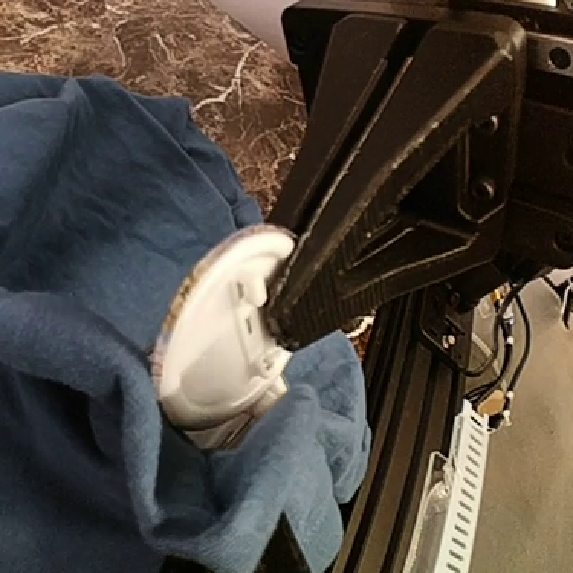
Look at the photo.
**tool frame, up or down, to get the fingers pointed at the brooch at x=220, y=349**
Up

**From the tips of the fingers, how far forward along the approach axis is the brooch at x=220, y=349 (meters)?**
About 0.014 meters

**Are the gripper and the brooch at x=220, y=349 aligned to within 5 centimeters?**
Yes

